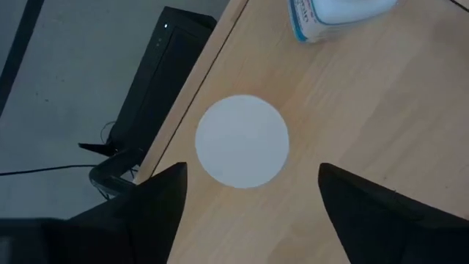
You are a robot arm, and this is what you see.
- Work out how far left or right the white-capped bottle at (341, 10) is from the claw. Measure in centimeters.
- 3.4 cm right.
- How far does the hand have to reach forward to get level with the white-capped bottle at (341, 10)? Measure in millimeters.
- 15 mm.
